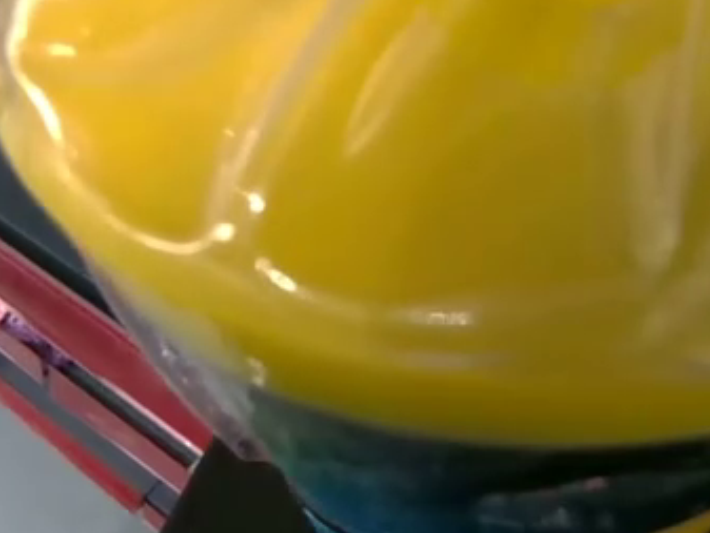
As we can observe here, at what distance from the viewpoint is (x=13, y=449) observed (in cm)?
133.9

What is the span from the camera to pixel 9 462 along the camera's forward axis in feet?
4.349

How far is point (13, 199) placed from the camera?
40.3 centimetres

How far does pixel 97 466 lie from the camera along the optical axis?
1.200 metres
